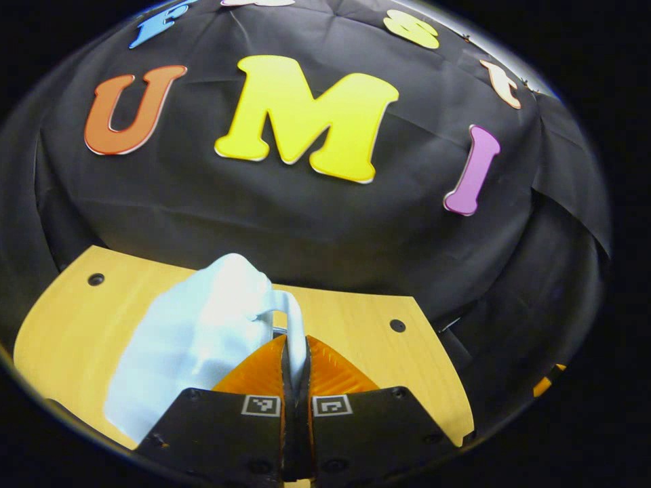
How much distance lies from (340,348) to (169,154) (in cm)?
60.2

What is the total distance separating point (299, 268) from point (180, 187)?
0.37 meters

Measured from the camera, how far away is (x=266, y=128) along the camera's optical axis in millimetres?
343

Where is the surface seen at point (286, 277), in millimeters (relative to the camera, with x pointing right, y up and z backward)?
(-102, -102, -556)

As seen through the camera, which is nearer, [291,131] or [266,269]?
[291,131]

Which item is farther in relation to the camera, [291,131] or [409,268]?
[409,268]

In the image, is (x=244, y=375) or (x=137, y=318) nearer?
(x=244, y=375)

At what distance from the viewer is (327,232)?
19.54 inches

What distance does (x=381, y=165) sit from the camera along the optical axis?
423 millimetres

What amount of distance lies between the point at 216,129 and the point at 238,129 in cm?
4.5

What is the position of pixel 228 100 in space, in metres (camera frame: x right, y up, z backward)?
(-0.172, 0.314, -0.291)

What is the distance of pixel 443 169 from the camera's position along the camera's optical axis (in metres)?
0.45

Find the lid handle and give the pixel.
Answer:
(293, 332)

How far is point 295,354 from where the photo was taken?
0.11 m

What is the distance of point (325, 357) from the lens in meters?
0.11

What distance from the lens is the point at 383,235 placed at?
1.726 feet

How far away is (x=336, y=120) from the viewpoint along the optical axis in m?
0.35

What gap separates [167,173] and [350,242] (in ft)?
1.53
